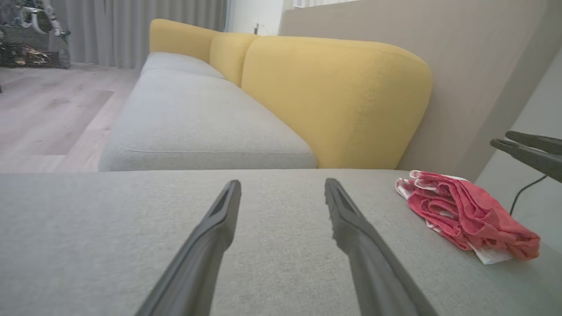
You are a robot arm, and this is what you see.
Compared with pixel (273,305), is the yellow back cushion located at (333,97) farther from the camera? Yes
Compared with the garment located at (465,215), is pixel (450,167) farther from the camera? Yes
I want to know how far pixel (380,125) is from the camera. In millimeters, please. ~631 mm
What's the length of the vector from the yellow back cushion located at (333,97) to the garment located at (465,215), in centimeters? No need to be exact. ~49 cm
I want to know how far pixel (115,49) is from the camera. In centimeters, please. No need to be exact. ~270 cm
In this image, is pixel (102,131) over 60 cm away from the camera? Yes
